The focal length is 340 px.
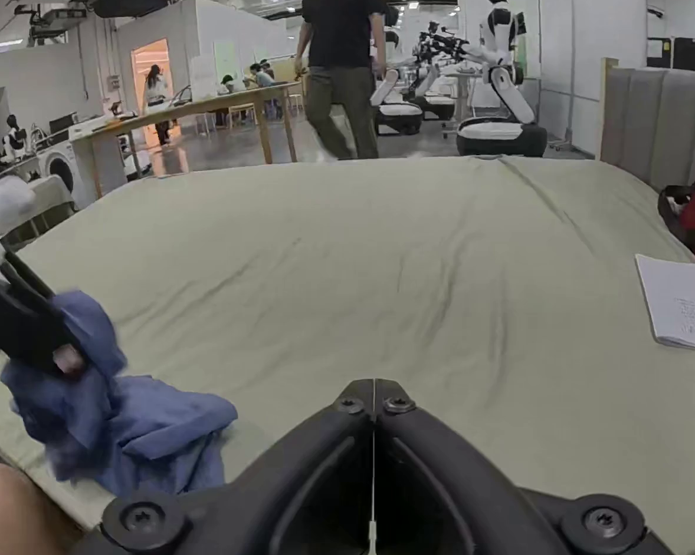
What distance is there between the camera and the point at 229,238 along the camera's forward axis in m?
0.671

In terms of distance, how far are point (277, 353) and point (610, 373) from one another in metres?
0.381

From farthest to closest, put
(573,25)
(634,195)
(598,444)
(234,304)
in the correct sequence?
(573,25) > (634,195) > (234,304) > (598,444)

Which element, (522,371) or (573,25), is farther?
(573,25)

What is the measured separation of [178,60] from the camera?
18.380 feet

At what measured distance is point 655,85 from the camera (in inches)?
20.56

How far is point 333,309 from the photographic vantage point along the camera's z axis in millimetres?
446

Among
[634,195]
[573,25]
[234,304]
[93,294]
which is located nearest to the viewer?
[234,304]

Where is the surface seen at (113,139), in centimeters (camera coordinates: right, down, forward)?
(-216.0, -116.7, 239.6)

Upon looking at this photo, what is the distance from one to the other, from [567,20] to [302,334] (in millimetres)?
3770

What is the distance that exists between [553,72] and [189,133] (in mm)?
6922

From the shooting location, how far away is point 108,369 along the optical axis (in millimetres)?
232

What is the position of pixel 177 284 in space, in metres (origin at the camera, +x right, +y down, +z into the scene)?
(-0.294, 0.017, 0.535)

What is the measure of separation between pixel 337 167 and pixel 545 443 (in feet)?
3.254

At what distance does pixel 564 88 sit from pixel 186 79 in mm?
6973

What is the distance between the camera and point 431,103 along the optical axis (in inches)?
166.73

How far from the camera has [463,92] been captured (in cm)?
388.5

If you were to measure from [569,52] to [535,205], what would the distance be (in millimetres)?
3116

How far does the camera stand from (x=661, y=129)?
54.2 cm

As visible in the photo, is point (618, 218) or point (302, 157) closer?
point (618, 218)

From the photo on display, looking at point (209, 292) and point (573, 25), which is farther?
point (573, 25)

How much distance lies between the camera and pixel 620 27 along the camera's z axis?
1456mm

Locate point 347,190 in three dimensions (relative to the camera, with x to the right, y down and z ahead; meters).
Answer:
(-0.002, -0.226, 0.846)
